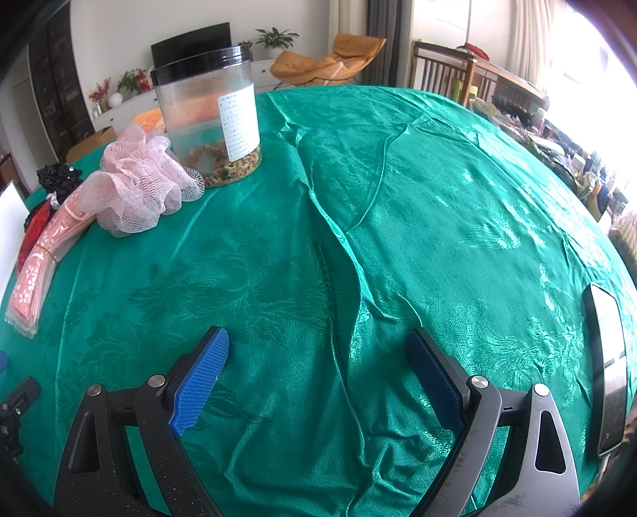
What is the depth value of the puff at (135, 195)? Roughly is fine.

5 in

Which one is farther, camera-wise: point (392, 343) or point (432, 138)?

Point (432, 138)

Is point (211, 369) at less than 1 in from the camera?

No

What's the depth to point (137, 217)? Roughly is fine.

6 in

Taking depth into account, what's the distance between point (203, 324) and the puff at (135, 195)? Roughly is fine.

4 in

